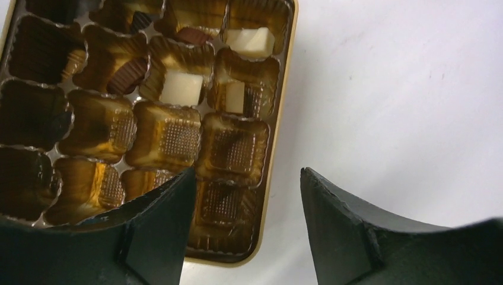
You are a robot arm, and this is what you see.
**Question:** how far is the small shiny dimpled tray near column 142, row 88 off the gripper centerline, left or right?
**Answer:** 6.7 centimeters to the left

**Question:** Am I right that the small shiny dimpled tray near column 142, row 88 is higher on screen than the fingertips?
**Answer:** yes

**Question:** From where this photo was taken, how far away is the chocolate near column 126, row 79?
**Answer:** 18.3 centimeters

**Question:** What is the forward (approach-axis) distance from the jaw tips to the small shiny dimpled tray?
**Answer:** 4.8 centimeters

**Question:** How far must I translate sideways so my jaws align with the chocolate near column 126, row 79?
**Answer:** 8.7 centimeters to the left

